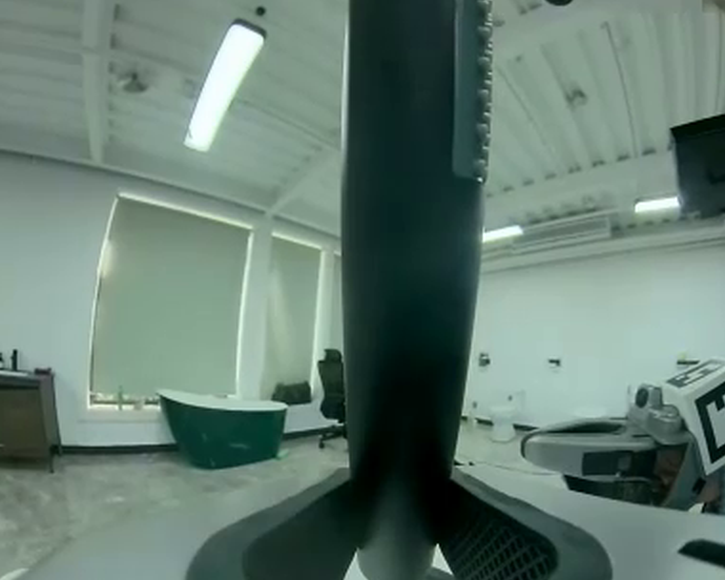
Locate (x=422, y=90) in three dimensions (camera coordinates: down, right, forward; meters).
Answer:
(-0.052, 0.014, 0.066)

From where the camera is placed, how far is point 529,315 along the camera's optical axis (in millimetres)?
3971

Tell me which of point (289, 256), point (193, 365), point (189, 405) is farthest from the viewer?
point (289, 256)

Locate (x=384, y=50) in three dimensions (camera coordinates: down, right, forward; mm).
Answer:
(-65, 5, 67)

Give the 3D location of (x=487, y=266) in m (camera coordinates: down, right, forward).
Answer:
(-0.402, 1.956, 4.301)

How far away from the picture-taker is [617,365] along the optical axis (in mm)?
2898

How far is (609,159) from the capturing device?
2041 millimetres

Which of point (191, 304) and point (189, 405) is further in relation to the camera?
point (191, 304)

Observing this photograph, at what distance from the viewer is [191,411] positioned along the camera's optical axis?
2220 millimetres

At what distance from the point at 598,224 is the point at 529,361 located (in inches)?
87.17

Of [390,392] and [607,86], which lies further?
[607,86]

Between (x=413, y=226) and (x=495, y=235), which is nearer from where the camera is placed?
(x=413, y=226)

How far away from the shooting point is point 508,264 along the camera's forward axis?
4054 millimetres

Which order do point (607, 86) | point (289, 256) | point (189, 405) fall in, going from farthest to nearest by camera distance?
point (289, 256) → point (189, 405) → point (607, 86)

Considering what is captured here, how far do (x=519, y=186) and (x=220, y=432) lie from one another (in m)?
3.895

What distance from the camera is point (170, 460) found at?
2.305 m

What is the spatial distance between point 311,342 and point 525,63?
148.09 inches

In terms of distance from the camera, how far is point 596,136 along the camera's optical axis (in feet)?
6.041

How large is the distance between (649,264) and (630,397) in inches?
69.82

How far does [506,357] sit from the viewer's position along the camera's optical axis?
417.0 centimetres

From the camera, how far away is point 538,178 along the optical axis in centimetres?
260.7

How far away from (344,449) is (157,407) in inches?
84.78

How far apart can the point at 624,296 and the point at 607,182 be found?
5.938 ft
